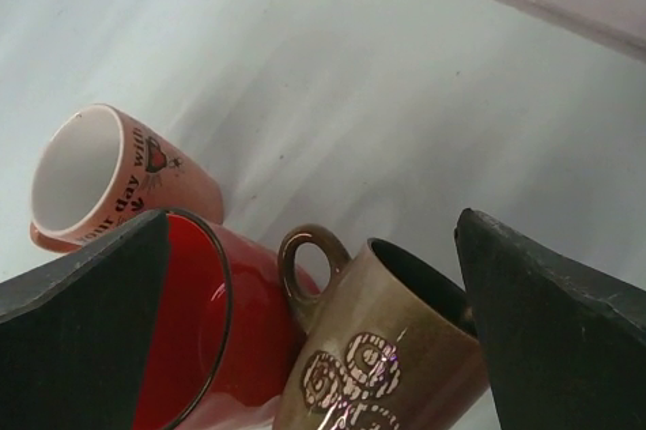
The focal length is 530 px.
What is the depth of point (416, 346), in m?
0.17
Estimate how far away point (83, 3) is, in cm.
49.8
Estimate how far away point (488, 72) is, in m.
0.26
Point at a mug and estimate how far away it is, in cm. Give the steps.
Position in the image: (87, 184)
Edge pixels: (32, 187), (187, 157)
Apparent size = sqrt((187 - 32)**2 + (187 - 157)**2) = 158 px
True size ~ 8.0 cm
Distance from the camera = focal length * true size / apparent size = 530 * 8.0 / 158 = 26.8 cm
